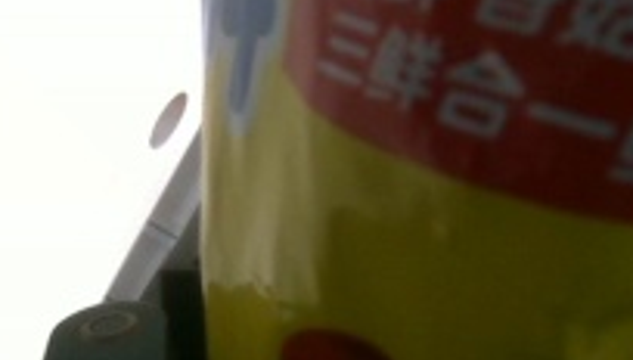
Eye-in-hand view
Query: From where the camera stands, is the spot at pixel [482, 324] or the spot at pixel [88, 166] closer?
A: the spot at pixel [88, 166] B: the spot at pixel [482, 324]
Result: B
Query: Compute the depth of the spot at pixel [439, 256] in camera coordinates.
A: 0.11 meters B: 0.06 meters
Result: B
Query: Less than 0.7 meters from the camera: is that where the spot at pixel [69, 100] is?
A: No B: Yes
Result: B
Query: Compute the depth of the spot at pixel [494, 60] in camera coordinates.
A: 0.05 meters B: 0.07 meters
Result: A
Query: Range to the spot at pixel [556, 290]?
A: 0.01 meters B: 0.05 meters C: 0.03 meters D: 0.02 meters
Result: B
Query: please estimate depth for the spot at pixel [330, 283]
A: 0.06 meters B: 0.01 meters C: 0.03 meters
Result: A
